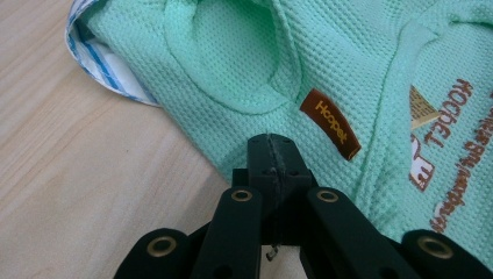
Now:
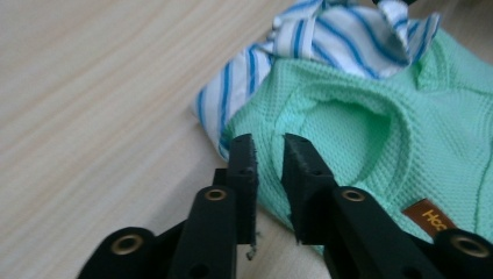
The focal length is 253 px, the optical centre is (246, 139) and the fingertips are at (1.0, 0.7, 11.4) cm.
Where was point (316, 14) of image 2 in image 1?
out of view
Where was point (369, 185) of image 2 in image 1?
[273, 86]
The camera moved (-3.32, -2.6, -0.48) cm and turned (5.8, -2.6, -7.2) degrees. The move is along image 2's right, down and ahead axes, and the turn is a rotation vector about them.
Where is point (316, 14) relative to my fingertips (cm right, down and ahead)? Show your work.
Same point in image 1: out of view, so can't triangulate
Estimated depth: about 14.1 cm
Right of the camera = (x - centre x) * depth / focal length = (316 - 246) * 14.1 / 253 = 3.9 cm
Down from the camera = (y - centre y) * depth / focal length = (14 - 139) * 14.1 / 253 = -7.0 cm
From the fingertips = (right, down, depth) - fingertips = (3.9, -7.0, 14.1) - (1.0, 0.7, 11.4) = (2.9, -7.7, 2.7) cm
Would closing now pinch that exact spot? no
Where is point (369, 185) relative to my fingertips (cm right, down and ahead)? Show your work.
Same point in image 1: (273, 86)
Lens distortion: small
With the camera's turn undone = (273, 86) rotated by (-5.8, 2.6, 7.2) degrees = (289, 116)
Parallax in x = 289 - 369 = -80 px
Pixels from centre = 289 - 246 = 43 px
Depth = (focal length * move right - pixels from centre * move ahead) / parallax = (253 * (-3.32) - 43 * (-0.48)) / (-80) = (-839.96 - (-20.64)) / (-80) = -819.32 / (-80) = 10.2 cm
Right of the camera = (x - centre x) * depth / focal length = (369 - 246) * 10.2 / 253 = 5.0 cm
Down from the camera = (y - centre y) * depth / focal length = (185 - 139) * 10.2 / 253 = 1.9 cm
From the fingertips = (right, down, depth) - fingertips = (5.0, 1.9, 10.2) - (1.0, 0.7, 11.4) = (4.0, 1.2, -1.2) cm
Would closing now pinch that exact spot? maybe
